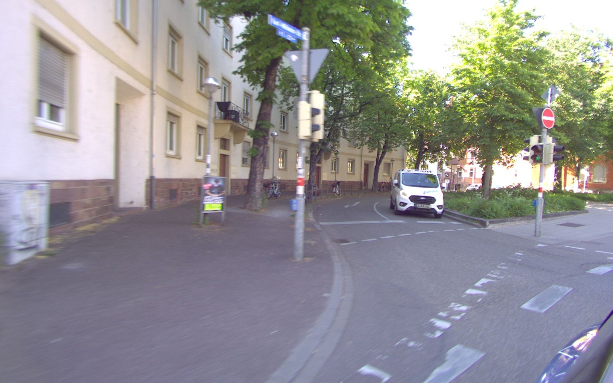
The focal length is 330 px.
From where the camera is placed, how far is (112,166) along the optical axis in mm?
8311

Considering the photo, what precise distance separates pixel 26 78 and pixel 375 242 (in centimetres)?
742

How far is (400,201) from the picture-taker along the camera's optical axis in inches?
553

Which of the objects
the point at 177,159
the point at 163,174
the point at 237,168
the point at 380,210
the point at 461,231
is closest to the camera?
the point at 461,231

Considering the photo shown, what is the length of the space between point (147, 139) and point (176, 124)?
9.51 ft

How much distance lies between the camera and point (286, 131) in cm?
2764

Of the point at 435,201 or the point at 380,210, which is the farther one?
the point at 380,210

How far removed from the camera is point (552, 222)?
1326 centimetres

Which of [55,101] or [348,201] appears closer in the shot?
[55,101]

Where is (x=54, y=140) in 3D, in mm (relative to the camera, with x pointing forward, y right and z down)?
(5931, -4552, -894)

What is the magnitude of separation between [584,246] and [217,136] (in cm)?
1526

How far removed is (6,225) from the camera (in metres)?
4.31

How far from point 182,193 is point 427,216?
34.5 feet

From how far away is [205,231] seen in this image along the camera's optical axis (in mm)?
7795

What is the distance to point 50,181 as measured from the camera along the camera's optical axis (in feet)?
18.9

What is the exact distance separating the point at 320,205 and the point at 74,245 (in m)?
13.7

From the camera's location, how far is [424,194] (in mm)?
13634

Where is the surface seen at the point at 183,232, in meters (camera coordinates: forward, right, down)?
(7.46, -2.80, 0.90)

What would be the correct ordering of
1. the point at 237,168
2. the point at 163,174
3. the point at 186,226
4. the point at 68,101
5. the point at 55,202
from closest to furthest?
1. the point at 55,202
2. the point at 68,101
3. the point at 186,226
4. the point at 163,174
5. the point at 237,168

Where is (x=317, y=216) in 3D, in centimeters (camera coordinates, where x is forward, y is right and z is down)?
(1316, 43, 98)

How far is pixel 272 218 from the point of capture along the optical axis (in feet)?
34.8

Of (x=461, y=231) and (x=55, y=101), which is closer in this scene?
(x=55, y=101)

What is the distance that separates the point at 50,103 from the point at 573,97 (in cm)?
2892
